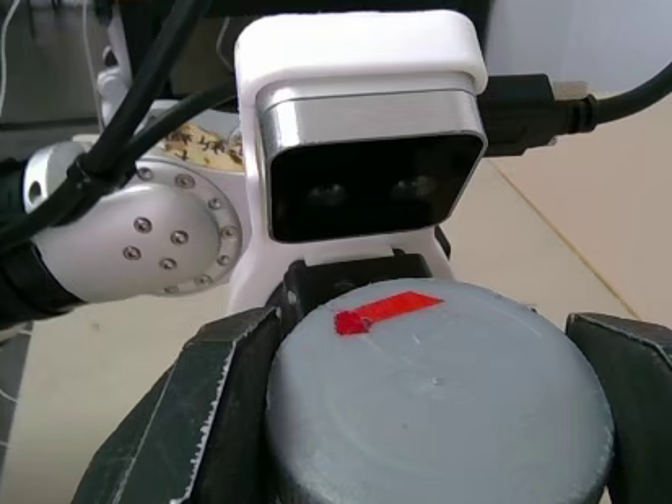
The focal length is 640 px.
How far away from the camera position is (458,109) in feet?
0.40

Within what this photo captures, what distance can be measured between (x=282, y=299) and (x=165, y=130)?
0.05m

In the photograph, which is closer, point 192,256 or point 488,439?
point 488,439

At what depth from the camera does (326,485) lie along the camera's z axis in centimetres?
7.4

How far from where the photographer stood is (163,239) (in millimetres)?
219

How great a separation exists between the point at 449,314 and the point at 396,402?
2.0 cm

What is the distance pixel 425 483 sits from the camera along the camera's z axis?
7.3 cm

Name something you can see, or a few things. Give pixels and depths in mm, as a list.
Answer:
- lid (435,404): 83 mm

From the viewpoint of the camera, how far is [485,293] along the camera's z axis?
103mm

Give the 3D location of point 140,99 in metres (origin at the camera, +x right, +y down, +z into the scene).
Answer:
(-0.041, -0.032, 0.140)

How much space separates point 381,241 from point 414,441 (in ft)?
0.28

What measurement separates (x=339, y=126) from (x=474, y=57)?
1.17 inches

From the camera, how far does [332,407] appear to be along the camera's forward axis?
0.272ft

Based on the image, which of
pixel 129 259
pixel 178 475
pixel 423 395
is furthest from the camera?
pixel 129 259

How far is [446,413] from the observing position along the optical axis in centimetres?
8.1

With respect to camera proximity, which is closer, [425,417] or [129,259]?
[425,417]

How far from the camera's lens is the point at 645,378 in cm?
7.6

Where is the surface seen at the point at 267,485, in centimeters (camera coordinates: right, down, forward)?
(-0.9, 3.0, 8.1)
